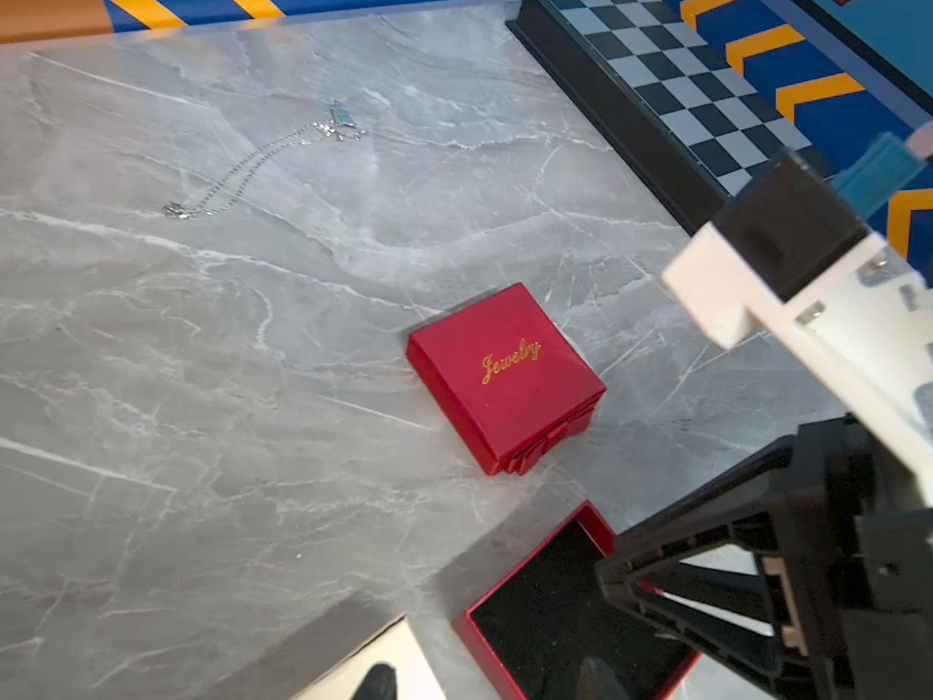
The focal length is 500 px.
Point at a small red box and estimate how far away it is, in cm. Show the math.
Position in the image: (514, 386)
Edges: (463, 310), (555, 444)
Size in pixels = √((555 − 463)² + (444 − 310)²) = 163 px
Physical size ≈ 9.2 cm
Distance = focal length × physical size / size in pixels = 500 × 9.2 / 163 = 28.2 cm
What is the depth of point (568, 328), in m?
0.342
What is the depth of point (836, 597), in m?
0.134
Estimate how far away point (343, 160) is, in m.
0.362
